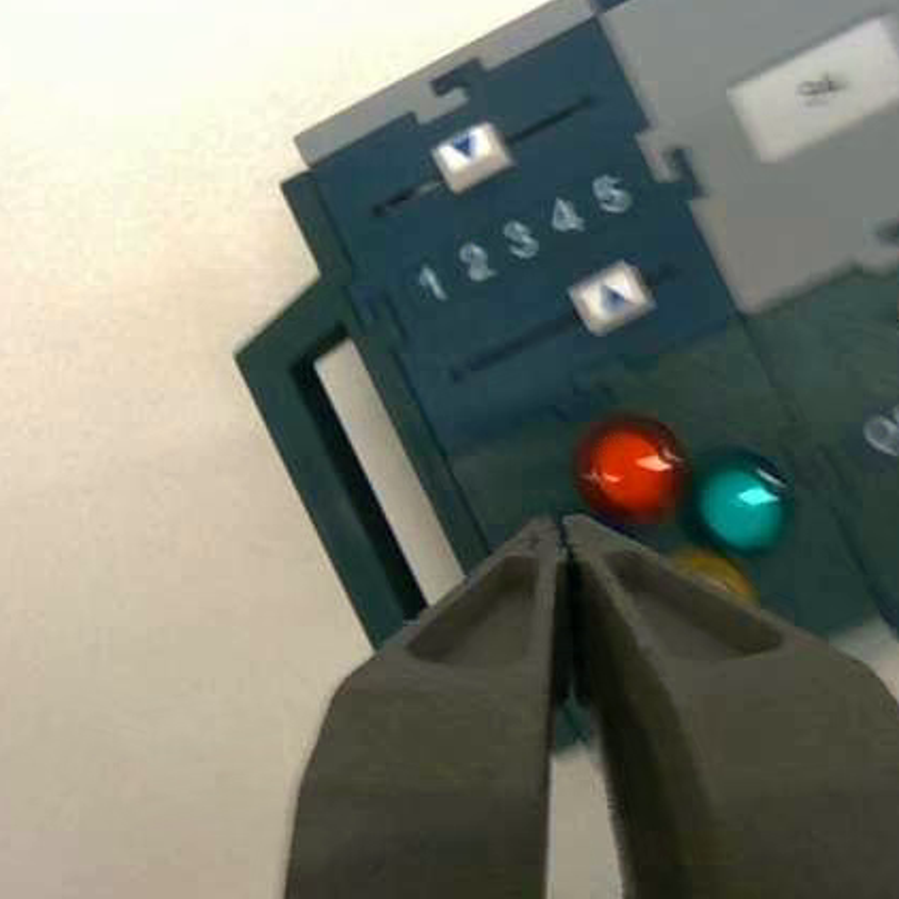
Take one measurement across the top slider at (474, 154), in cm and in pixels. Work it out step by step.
True size ~ 2.0 cm
Edges: (440, 172), (501, 141)
Apparent size = sqrt((501 - 440)**2 + (172 - 141)**2) = 68 px
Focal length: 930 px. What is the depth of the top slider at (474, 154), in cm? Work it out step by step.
Distance = focal length * true size / apparent size = 930 * 2.0 / 68 = 27.4 cm
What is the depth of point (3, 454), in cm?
39.2
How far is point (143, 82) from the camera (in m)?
0.38
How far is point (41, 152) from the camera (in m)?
0.38
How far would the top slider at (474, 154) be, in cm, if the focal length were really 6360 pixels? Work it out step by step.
Distance = focal length * true size / apparent size = 6360 * 2.0 / 68 = 187.1 cm
